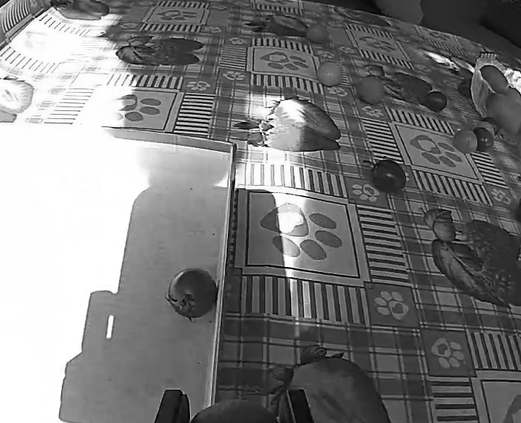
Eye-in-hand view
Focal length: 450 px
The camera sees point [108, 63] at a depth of 40 centimeters.
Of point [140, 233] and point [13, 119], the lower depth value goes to point [140, 233].
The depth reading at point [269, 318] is 21 centimeters.
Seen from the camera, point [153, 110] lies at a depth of 34 centimeters.
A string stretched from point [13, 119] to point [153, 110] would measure 11 centimeters.
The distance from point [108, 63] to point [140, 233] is 24 centimeters.
